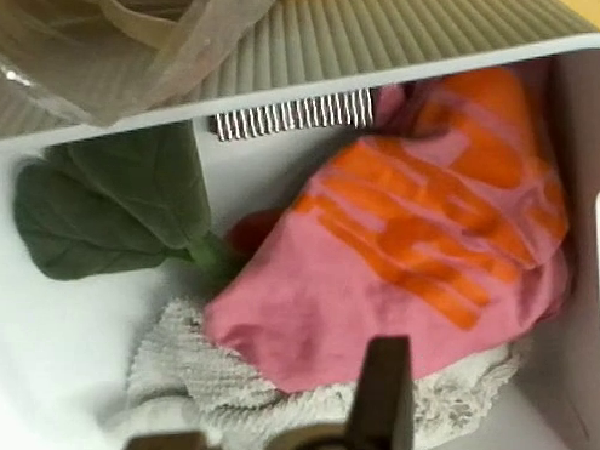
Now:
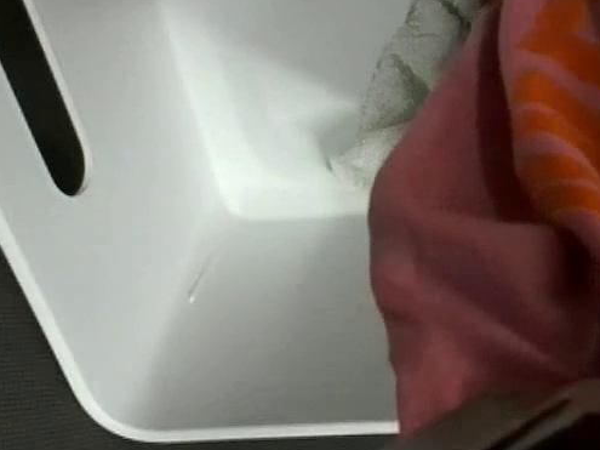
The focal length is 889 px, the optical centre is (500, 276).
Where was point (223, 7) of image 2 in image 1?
out of view
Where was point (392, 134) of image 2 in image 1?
[155, 402]
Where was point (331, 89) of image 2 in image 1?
[96, 369]
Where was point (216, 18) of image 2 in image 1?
out of view
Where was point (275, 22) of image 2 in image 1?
[35, 330]
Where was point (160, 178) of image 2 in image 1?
out of view
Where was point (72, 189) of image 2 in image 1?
out of view
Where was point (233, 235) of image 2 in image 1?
out of view
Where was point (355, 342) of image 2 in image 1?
out of view
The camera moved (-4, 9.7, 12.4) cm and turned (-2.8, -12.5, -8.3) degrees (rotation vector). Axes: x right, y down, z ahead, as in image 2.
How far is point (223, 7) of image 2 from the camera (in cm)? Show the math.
Match in image 1: out of view, so can't triangulate
Depth ≈ 42.7 cm
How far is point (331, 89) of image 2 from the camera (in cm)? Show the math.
Match in image 1: (96, 369)
Lens distortion: small
Without the rotation = (96, 369) rotated by (2.8, 12.5, 8.3) degrees = (307, 279)
Shift in y = 279 - 89 = 190 px
Pixels from centre = 279 - 276 = 3 px
Depth = (focal length * move down - pixels from centre * move ahead) / shift = (889 * 9.7 - 3 * 12.4) / 190 = (8623.3 - 37.2) / 190 = 8586.1 / 190 = 45.2 cm
